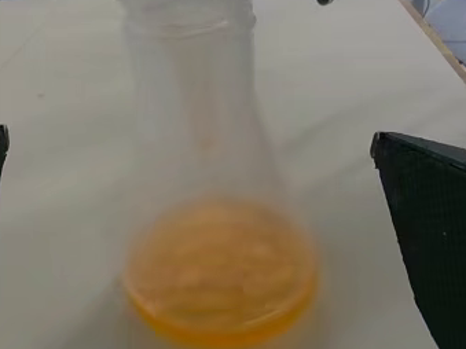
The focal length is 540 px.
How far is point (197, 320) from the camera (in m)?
0.214
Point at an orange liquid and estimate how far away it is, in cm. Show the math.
Position in the image: (220, 275)
Edge pixels: (124, 275), (316, 275)
Apparent size = 316 - 124 = 192 px
Physical size: about 8.4 cm
Depth = focal length * physical size / apparent size = 540 * 8.4 / 192 = 23.6 cm
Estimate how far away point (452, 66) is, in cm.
39.0
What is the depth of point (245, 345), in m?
0.204
